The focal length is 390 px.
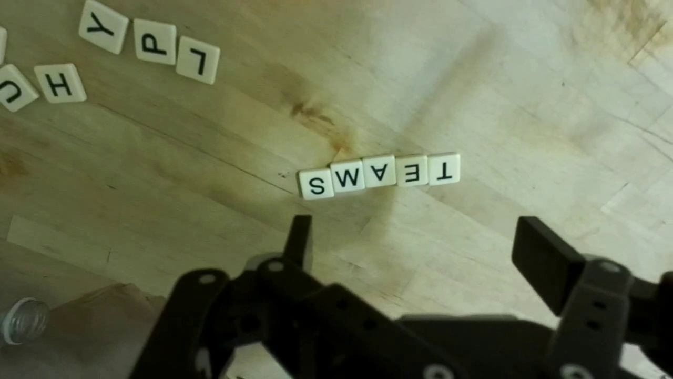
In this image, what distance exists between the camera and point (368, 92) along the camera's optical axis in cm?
20.5

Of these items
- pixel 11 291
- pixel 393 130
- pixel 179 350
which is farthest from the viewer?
pixel 11 291

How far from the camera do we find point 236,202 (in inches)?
9.32

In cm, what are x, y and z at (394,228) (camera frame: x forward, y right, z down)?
(24.9, 3.5, 2.4)

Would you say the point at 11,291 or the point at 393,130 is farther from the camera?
the point at 11,291

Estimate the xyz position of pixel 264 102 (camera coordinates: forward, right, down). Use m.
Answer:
(0.206, -0.040, -0.047)

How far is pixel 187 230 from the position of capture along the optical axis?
0.807 ft

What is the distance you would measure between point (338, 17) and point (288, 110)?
0.175 ft

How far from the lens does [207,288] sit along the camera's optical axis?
0.340 ft

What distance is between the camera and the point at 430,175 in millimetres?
226

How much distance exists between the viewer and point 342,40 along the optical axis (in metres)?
0.19

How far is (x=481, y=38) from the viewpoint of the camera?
0.634ft

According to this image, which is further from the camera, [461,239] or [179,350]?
[461,239]

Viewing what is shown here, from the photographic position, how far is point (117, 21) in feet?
0.59

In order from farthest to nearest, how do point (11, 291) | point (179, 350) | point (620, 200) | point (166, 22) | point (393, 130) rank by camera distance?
point (11, 291) > point (620, 200) > point (393, 130) > point (166, 22) > point (179, 350)

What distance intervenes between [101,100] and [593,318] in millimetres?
230

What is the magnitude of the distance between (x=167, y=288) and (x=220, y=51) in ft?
0.55

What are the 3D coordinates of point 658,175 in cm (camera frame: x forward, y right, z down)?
(23.5, 19.4, -1.0)

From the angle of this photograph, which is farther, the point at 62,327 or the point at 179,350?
the point at 62,327

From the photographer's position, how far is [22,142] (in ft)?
0.70

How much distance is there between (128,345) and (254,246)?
0.14m

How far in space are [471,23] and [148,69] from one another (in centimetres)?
16.4

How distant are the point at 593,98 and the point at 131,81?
24.5 cm
